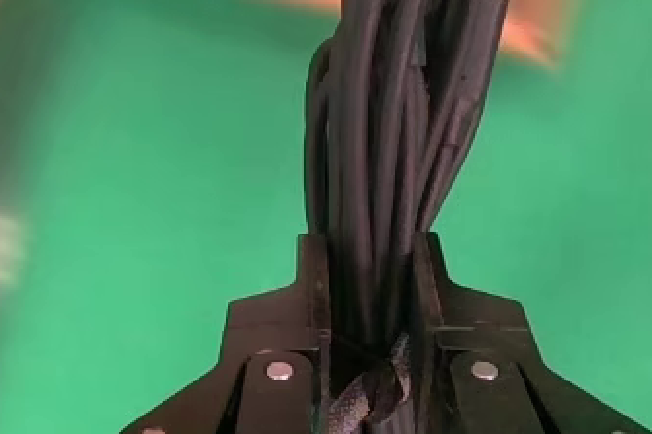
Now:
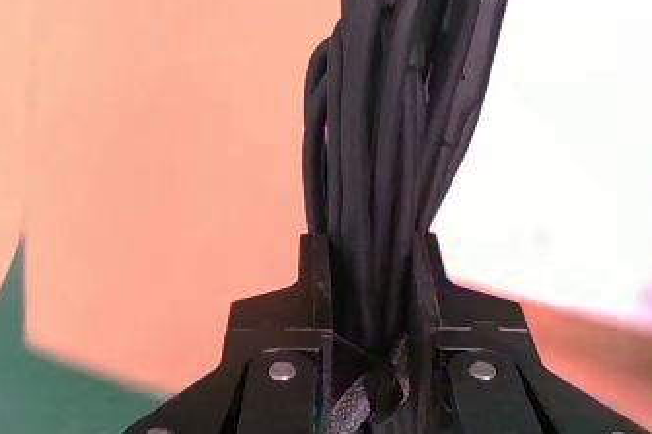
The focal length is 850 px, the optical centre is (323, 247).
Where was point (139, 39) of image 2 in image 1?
out of view
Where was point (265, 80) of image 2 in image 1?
out of view
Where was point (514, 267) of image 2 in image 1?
out of view
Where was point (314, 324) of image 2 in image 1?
on the gripper
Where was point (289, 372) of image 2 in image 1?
on the gripper
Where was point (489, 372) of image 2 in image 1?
on the gripper
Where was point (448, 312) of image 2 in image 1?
on the gripper
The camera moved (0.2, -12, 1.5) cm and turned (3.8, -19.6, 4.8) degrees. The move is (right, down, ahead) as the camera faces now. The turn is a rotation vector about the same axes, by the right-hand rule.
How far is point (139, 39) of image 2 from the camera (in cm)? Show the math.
In image 1: out of view, so can't triangulate
Depth by eye ≈ 34.7 cm
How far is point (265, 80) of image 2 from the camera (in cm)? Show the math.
In image 1: out of view, so can't triangulate
Depth by eye ≈ 31.2 cm
